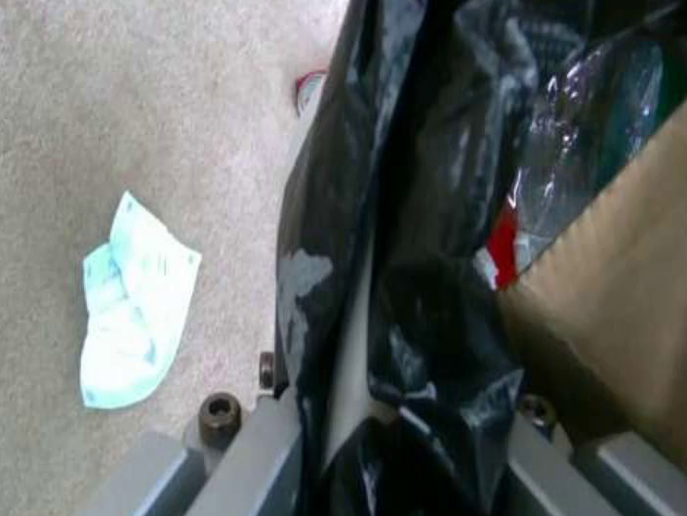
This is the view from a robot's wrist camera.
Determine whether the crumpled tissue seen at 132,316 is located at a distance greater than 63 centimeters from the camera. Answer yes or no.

No

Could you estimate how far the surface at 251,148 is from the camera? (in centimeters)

51.6 centimeters

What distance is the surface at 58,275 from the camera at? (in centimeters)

33.5 centimeters

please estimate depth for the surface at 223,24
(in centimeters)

48.9 centimeters

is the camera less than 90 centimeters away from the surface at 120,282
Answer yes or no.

Yes

